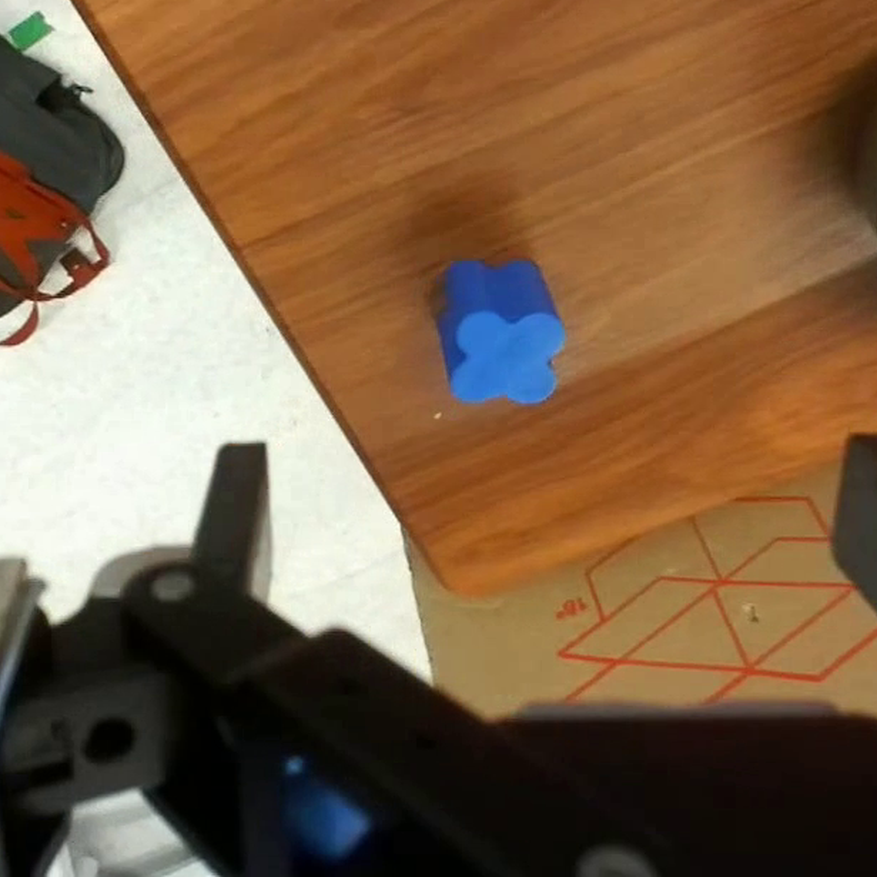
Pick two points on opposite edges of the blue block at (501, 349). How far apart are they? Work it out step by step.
Real span ≈ 4.7 cm
Endpoints: (501, 264), (501, 398)
Apparent span = 398 - 264 = 134 px
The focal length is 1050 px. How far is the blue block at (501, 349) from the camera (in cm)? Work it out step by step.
Distance from the camera = focal length × real span / apparent span = 1050 × 4.7 / 134 = 36.8 cm
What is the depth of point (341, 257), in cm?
37.3
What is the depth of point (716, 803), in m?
0.085
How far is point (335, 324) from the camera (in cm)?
38.8
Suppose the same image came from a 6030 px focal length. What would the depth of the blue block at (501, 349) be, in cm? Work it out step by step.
Distance from the camera = focal length × real span / apparent span = 6030 × 4.7 / 134 = 211.5 cm
